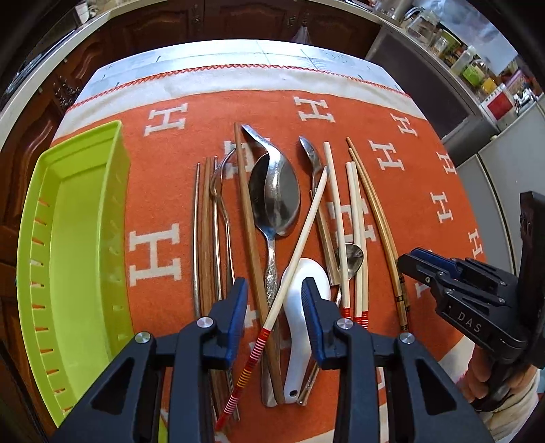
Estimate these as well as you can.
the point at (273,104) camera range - 21 centimetres.
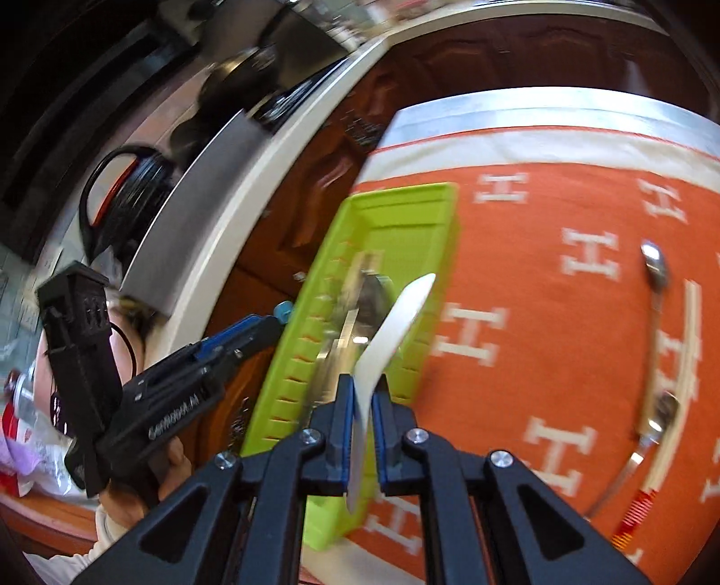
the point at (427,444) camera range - 7 centimetres.
